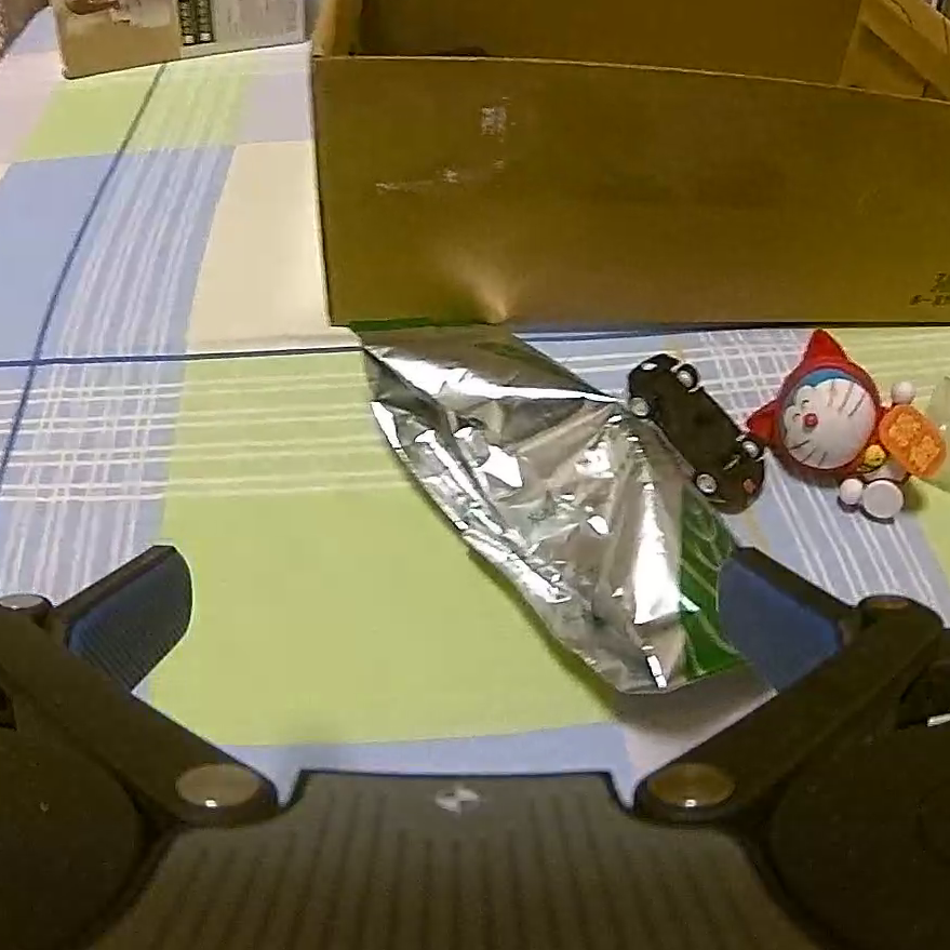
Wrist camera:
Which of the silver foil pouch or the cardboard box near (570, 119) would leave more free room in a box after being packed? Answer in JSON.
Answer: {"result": "the silver foil pouch"}
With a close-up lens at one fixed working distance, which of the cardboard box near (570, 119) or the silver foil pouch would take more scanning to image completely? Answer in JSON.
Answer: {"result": "the cardboard box"}
